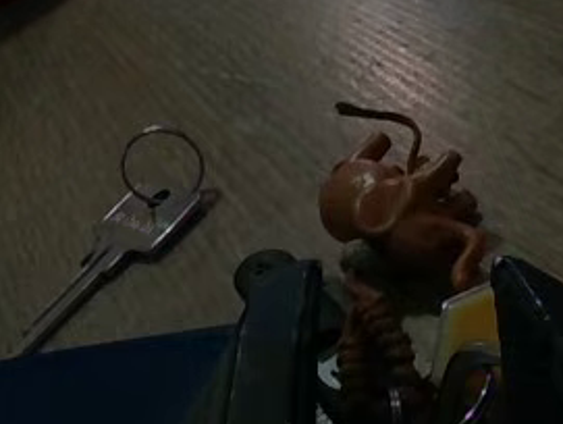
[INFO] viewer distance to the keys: 5.0 in
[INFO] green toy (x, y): no green toy in this image
